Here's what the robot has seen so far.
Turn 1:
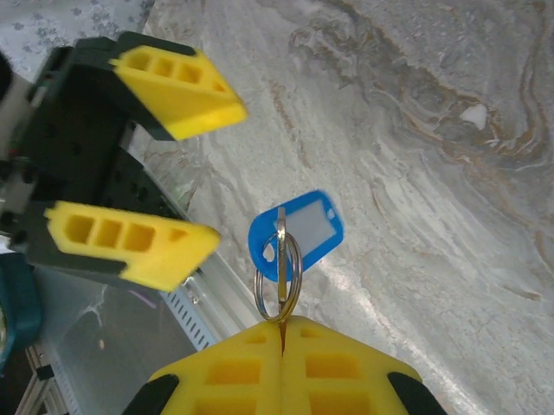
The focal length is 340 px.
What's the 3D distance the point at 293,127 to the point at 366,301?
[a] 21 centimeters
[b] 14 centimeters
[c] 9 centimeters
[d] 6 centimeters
[a] 21 centimeters
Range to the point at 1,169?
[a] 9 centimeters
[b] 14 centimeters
[b] 14 centimeters
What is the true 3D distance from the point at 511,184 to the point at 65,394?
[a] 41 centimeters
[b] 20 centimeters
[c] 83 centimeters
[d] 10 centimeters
[c] 83 centimeters
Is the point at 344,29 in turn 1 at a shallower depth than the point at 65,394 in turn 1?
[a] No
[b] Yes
[b] Yes
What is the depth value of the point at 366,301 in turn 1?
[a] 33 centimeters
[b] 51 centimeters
[a] 33 centimeters
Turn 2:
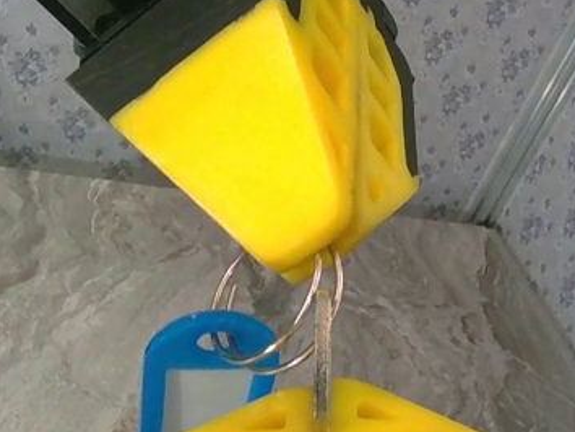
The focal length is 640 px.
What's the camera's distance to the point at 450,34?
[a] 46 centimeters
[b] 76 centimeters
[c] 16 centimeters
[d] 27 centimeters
[b] 76 centimeters
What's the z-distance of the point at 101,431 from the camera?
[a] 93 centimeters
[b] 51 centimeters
[b] 51 centimeters
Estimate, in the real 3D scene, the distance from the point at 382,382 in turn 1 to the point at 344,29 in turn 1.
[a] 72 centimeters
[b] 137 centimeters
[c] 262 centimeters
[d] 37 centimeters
[d] 37 centimeters
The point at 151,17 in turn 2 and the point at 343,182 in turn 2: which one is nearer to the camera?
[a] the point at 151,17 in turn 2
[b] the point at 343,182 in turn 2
[b] the point at 343,182 in turn 2
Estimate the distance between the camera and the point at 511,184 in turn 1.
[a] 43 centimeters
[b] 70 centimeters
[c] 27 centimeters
[c] 27 centimeters
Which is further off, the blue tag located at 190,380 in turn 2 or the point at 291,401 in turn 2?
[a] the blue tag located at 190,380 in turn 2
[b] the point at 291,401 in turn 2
[a] the blue tag located at 190,380 in turn 2
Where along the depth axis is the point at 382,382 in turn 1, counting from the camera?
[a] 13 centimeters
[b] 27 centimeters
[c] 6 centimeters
[c] 6 centimeters
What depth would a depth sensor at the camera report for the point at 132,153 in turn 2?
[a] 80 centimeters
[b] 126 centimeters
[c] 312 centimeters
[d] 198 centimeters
[a] 80 centimeters
